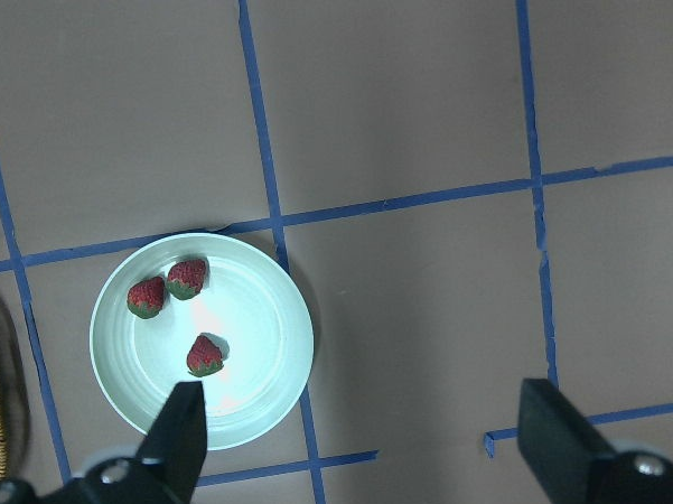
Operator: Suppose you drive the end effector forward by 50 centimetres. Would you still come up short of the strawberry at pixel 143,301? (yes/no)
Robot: no
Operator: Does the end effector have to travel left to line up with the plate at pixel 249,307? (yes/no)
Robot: yes
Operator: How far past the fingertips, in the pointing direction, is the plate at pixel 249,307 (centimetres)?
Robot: 31.4 centimetres
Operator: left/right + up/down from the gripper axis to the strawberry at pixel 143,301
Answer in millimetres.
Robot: 173 millimetres left, 52 millimetres down
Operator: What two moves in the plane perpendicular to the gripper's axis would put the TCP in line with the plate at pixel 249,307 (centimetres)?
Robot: 8.7 centimetres left, 6.5 centimetres down
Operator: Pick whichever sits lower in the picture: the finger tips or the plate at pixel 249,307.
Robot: the finger tips
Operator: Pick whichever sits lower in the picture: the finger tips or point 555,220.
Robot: the finger tips
